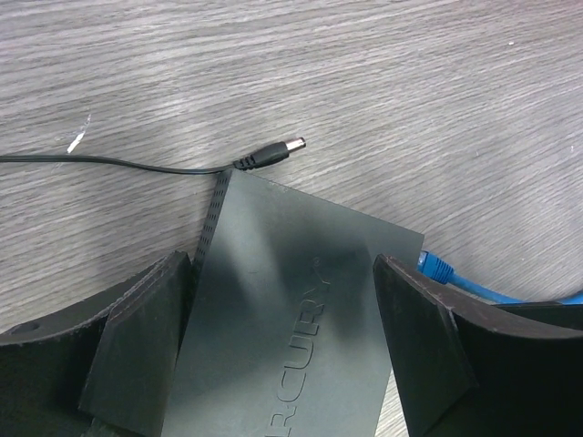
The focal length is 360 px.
Input: Tell me the distance from the viewpoint to pixel (90, 15). In centimetres, please. Format: JSON
Output: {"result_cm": 13.7}
Input: From this vantage point, how far off is pixel (354, 194) (centimetres)? Format: JSON
Output: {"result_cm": 18.5}
Input: Looking at this photo, what's the depth of pixel (537, 121) (centimetres)? Format: JSON
Output: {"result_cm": 23.9}
Input: Which is nearer in depth, pixel (136, 352) or pixel (103, 186)? Format: JSON
Output: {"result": "pixel (136, 352)"}
Input: How far away does pixel (77, 267) sit from the point where this was shot (centimetres)? Format: JSON
Output: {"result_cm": 13.8}
Input: need distance pixel (136, 352) to pixel (77, 267)
In centimetres, please. Format: JSON
Output: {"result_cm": 6.5}
